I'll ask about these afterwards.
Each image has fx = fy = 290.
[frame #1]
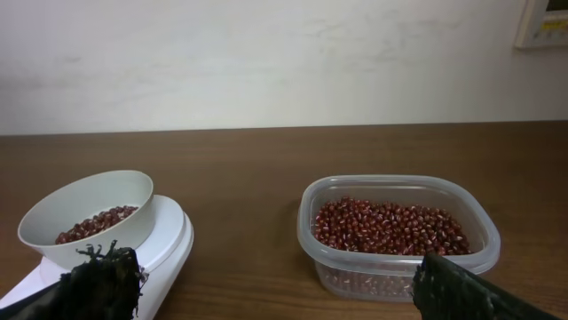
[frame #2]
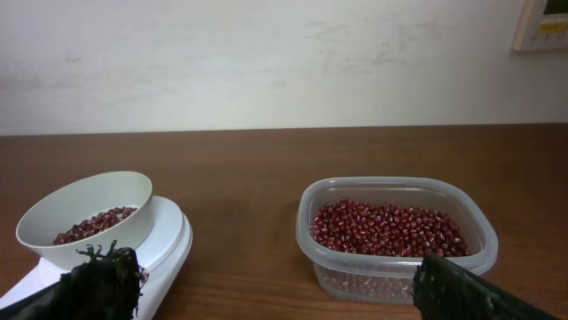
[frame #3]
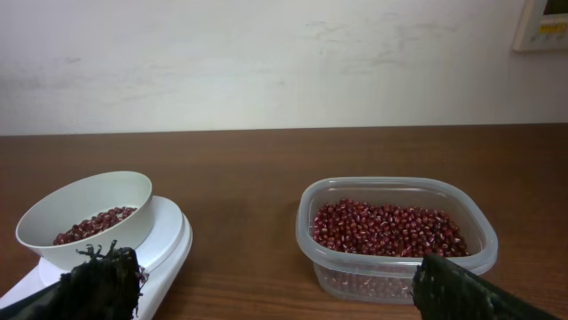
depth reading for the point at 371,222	290 mm
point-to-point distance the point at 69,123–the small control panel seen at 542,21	979 mm
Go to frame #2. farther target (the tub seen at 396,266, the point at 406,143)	the point at 406,143
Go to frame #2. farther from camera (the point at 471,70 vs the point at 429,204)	the point at 471,70
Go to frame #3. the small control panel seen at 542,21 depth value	468 mm
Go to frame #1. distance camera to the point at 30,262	342 mm
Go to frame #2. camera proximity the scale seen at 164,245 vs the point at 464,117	the scale seen at 164,245
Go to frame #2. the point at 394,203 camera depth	307 mm
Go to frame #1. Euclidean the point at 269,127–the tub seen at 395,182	376 mm
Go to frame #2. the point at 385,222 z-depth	289 mm
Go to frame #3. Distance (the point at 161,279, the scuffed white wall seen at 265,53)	442 mm
